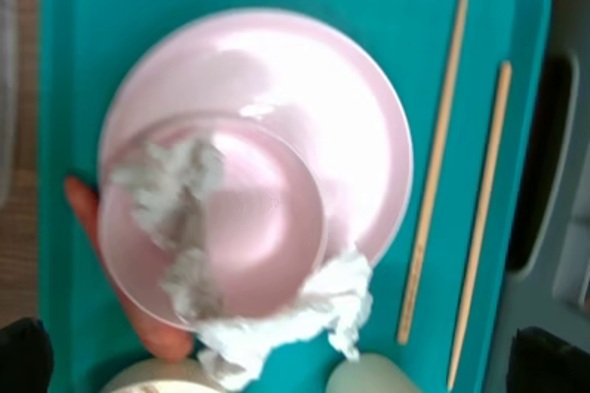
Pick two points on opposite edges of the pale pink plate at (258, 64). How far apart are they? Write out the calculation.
Physical size ≈ 17.5 cm
Opposite edges: (134, 67), (412, 172)
Size in the image = √((412 - 134)² + (172 - 67)²) = 297 px
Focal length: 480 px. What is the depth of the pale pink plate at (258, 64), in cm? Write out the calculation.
Depth = focal length × physical size / size in the image = 480 × 17.5 / 297 = 28.3 cm
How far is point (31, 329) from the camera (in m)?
0.09
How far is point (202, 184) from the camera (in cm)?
24.4
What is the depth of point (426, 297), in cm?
34.5
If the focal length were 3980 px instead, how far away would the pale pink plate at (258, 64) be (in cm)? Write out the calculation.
Depth = focal length × physical size / size in the image = 3980 × 17.5 / 297 = 234.5 cm
